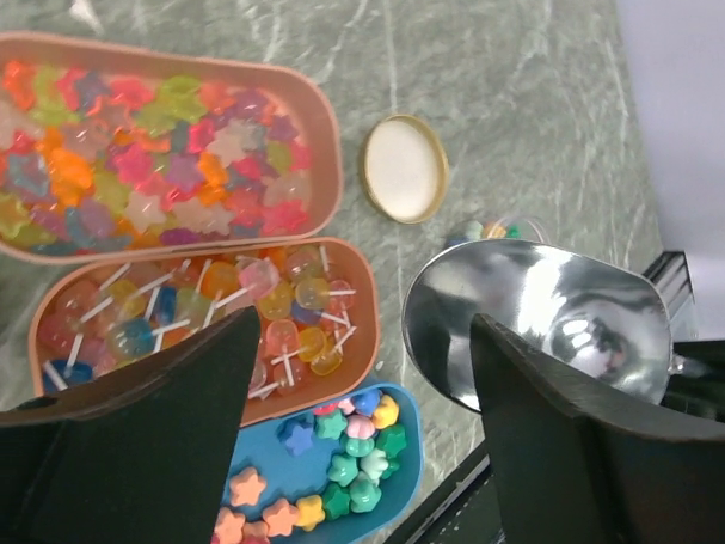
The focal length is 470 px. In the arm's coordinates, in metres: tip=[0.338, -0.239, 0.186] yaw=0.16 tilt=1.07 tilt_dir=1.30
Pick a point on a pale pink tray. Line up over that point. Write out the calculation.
Pale pink tray: at (295, 93)
Spot straight below the gripper: (215, 304)
Gap right in the image ≈ 0.045 m
Gap up in the image ≈ 0.133 m
Image right, in the arm's axes = (cos(yaw), sin(yaw)) = (cos(0.16), sin(0.16)) = (0.987, 0.159)
Image up, in the arm's axes = (-sin(yaw), cos(yaw)) = (-0.159, 0.987)
Move = gap right × image right + gap up × image up = 0.045 × (0.987, 0.159) + 0.133 × (-0.159, 0.987) = (0.023, 0.138) m
New position = tip + move = (0.338, -0.239) + (0.023, 0.138) = (0.361, -0.101) m
Length of the move = √(0.023² + 0.138²) = 0.140 m
Lined up to begin with (within 0.02 m)? 0.140 ≥ 0.02, so no
